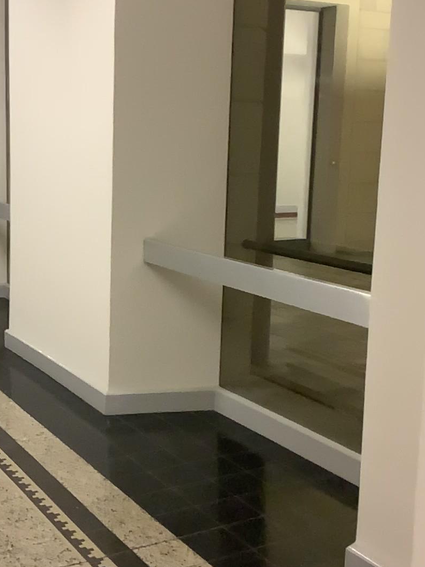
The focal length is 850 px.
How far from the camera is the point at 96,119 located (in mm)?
4477

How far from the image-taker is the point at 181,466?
394 centimetres

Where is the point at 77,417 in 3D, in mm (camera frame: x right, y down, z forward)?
(-718, 712, 4510)

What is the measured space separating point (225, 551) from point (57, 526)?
0.66m

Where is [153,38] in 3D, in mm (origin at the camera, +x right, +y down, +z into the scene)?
(-301, -1255, 4346)

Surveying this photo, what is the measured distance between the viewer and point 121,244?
4.48 metres

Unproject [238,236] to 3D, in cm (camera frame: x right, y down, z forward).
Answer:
(14, -26, 477)

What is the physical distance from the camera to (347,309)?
126 inches

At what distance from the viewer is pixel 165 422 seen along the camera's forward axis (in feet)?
14.8

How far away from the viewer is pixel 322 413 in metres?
4.45

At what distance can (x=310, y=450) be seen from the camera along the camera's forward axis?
401cm

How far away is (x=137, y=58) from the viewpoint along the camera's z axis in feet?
14.3

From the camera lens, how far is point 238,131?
15.1 ft
